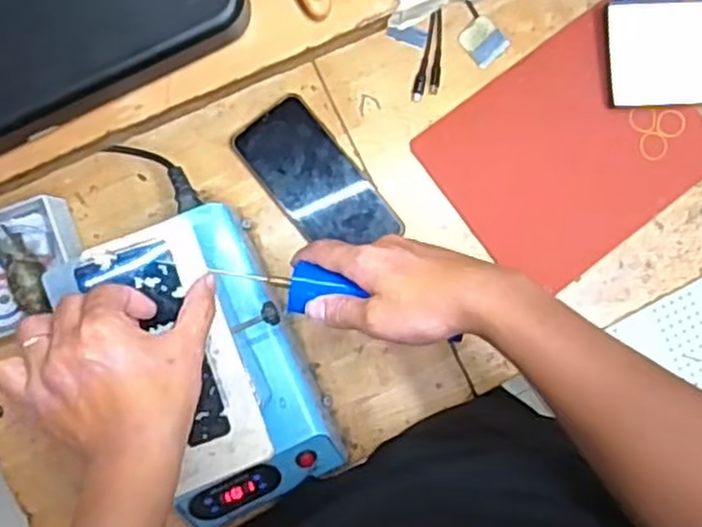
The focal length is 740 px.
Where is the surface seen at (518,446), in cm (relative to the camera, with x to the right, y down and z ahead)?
(12.4, 13.3, 53.4)

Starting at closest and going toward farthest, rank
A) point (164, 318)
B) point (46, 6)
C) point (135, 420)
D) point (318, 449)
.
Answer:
1. point (46, 6)
2. point (135, 420)
3. point (164, 318)
4. point (318, 449)

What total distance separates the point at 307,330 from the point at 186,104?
410mm

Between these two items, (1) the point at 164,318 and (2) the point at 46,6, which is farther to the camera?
(1) the point at 164,318

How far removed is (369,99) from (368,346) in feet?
0.755

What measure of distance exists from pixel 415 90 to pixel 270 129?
13.9 centimetres

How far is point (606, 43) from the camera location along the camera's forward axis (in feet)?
2.154

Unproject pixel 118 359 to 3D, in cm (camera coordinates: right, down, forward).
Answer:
(-14.0, 5.8, 48.4)

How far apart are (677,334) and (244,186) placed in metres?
0.622

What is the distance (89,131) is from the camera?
30.6 cm

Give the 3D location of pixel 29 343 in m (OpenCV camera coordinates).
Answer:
(-0.201, 0.050, 0.510)

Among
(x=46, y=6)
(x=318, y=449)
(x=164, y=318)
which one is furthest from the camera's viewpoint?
(x=318, y=449)

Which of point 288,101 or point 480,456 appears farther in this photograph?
point 288,101

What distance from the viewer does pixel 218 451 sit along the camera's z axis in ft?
1.853

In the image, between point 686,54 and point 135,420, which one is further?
point 686,54

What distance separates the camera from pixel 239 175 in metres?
0.696

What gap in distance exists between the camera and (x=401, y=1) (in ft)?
0.992

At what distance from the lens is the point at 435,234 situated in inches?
27.10

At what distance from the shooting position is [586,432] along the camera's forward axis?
1.373 ft

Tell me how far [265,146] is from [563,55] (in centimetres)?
29.0

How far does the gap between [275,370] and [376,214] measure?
0.559 ft

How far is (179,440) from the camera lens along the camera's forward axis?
19.04 inches

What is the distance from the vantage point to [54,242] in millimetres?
677
